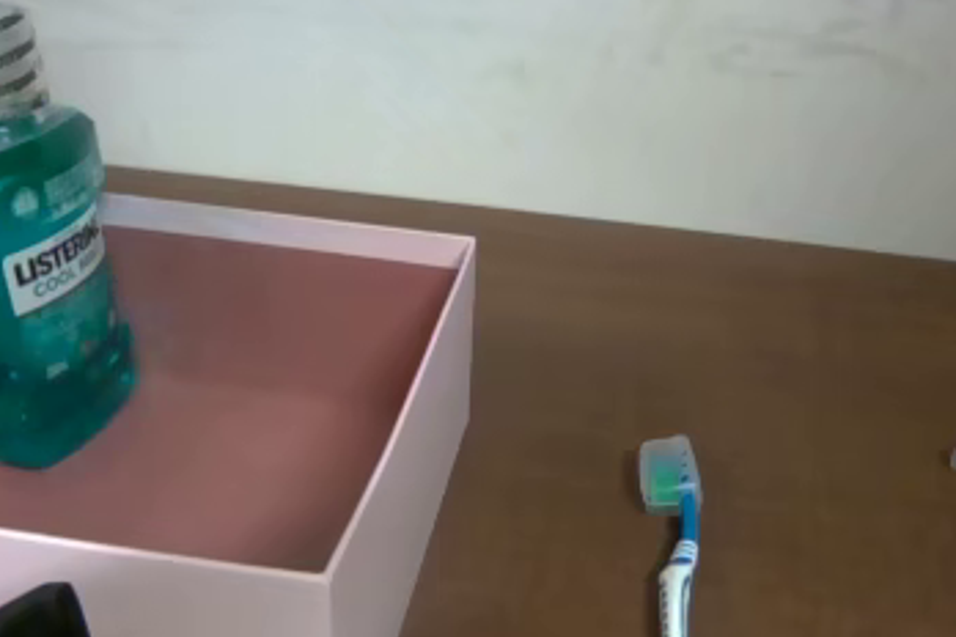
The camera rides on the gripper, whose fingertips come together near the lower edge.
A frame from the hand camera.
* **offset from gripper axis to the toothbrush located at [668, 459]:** Right 0.062 m, down 0.143 m.
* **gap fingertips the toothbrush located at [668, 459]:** 0.287 m.
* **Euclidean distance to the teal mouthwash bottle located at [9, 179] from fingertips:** 0.285 m.
